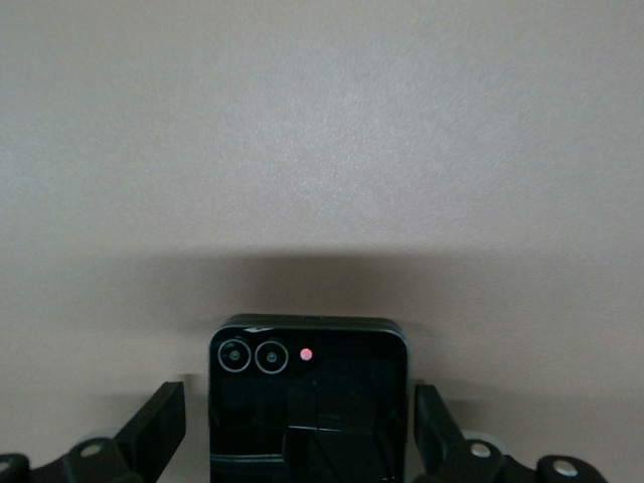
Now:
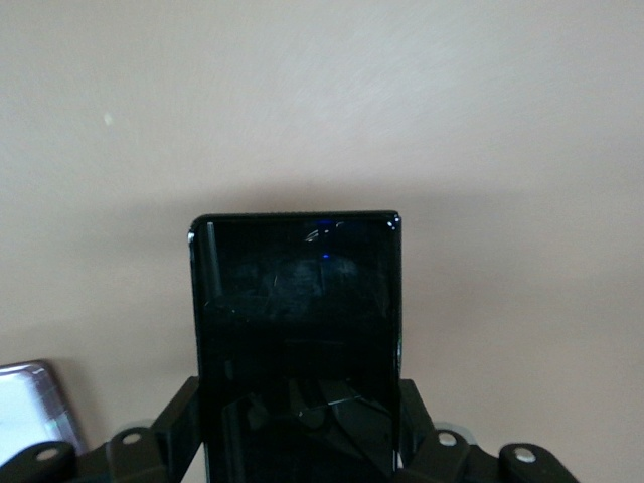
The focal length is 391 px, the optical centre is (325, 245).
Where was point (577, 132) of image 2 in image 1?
[207, 122]
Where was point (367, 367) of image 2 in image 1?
moved
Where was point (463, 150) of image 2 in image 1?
[49, 129]
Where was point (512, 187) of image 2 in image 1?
[119, 192]
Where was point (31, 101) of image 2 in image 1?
out of view
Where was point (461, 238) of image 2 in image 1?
[49, 258]
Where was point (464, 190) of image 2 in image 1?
[51, 188]
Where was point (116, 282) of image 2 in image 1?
out of view
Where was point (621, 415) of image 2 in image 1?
out of view
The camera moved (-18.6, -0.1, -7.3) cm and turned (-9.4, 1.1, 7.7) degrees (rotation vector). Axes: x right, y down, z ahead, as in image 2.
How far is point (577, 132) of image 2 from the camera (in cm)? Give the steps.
In image 1: (207, 122)
Lens distortion: small
With the camera's turn undone = (207, 122) rotated by (9.4, -1.1, -7.7) degrees = (170, 65)
Parallax in x = 170 - 577 = -407 px
Pixels from centre = 170 - 325 = -155 px
Depth = (focal length · move right - pixels from centre · move ahead) / parallax = (391 · (-18.6) - (-155) · (-7.3)) / (-407) = (-7272.6 - 1131.5) / (-407) = -8404.1 / (-407) = 20.6 cm
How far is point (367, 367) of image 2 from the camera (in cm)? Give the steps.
In image 1: it moved, so can't triangulate
Estimated depth ≈ 13.6 cm
